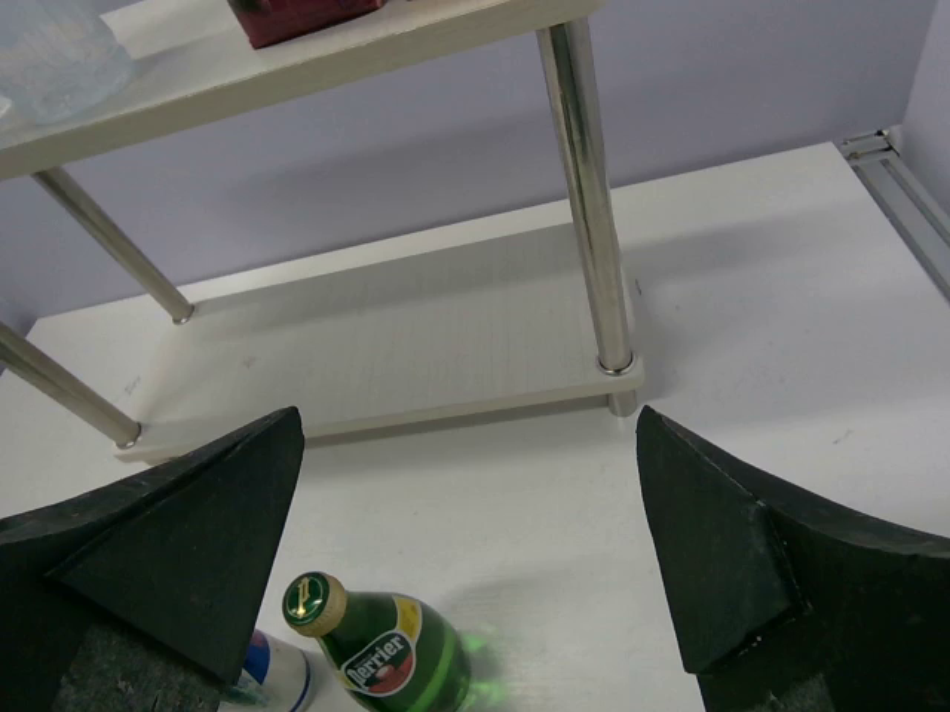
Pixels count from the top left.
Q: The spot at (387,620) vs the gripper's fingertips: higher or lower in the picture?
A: Lower.
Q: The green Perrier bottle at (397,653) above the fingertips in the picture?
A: No.
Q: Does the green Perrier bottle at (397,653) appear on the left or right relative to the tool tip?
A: Left.
